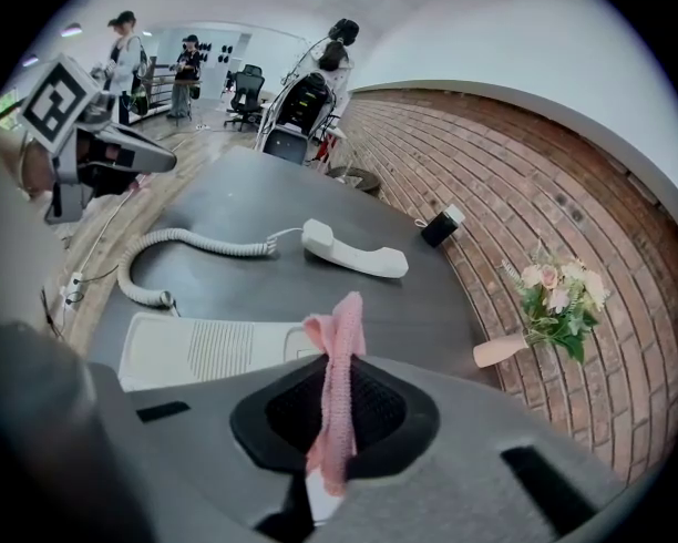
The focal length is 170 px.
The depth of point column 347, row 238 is 33.9 cm.
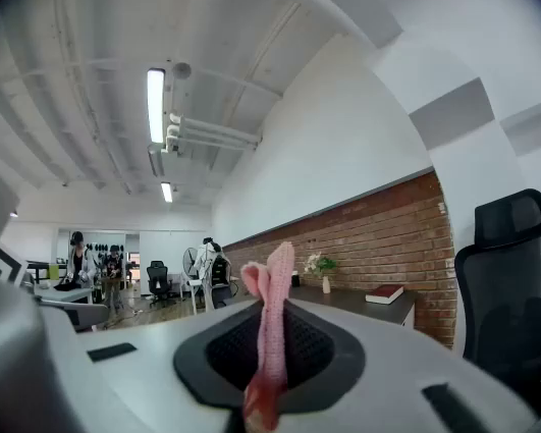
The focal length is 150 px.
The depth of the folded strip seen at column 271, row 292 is 10.1 cm.
